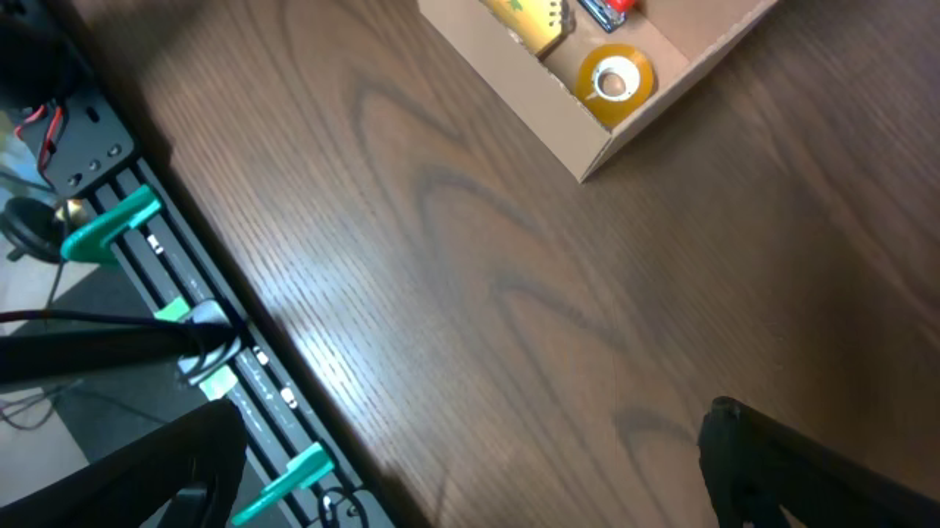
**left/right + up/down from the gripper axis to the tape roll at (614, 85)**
It's 11.2 centimeters to the right and 4.3 centimeters up.

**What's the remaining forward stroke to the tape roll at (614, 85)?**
That'd be 31.8 centimeters.

